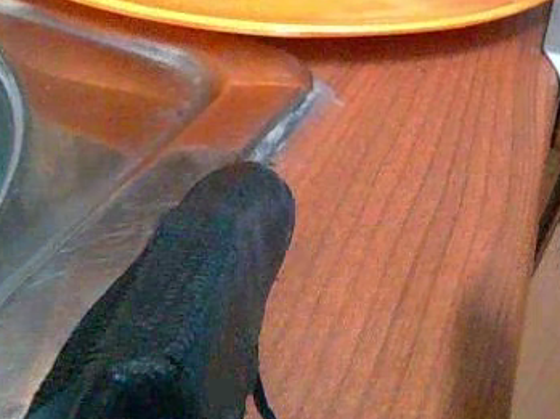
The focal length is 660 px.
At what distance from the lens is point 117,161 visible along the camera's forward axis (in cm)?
15.3

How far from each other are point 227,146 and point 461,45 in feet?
0.33

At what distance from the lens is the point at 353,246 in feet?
0.46

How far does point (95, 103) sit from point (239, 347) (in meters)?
0.11

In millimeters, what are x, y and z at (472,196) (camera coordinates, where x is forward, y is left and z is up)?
(155, -47, 3)

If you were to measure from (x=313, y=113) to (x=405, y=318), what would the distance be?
0.07 meters

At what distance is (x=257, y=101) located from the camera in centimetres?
17.3

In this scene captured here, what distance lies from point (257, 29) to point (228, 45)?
0.01 m

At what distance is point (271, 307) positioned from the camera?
12.9cm

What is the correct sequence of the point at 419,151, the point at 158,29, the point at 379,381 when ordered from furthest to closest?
the point at 158,29 > the point at 419,151 > the point at 379,381

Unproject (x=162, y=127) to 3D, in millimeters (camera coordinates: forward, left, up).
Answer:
(164, 29, 20)

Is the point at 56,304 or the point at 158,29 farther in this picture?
the point at 158,29

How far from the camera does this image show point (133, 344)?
0.210 feet

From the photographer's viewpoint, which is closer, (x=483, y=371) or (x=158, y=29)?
(x=483, y=371)

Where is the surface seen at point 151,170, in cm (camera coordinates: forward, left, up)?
(14.9, 2.9, 0.9)

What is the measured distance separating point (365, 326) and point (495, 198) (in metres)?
0.05

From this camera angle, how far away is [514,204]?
15.4 cm

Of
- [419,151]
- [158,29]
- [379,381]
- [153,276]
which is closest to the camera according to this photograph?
[153,276]

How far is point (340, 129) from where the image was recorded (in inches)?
6.82

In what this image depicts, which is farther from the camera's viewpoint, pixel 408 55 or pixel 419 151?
pixel 408 55

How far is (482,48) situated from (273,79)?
0.08m

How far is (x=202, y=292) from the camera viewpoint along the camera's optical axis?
0.07 metres

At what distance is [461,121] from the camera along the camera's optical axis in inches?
7.07
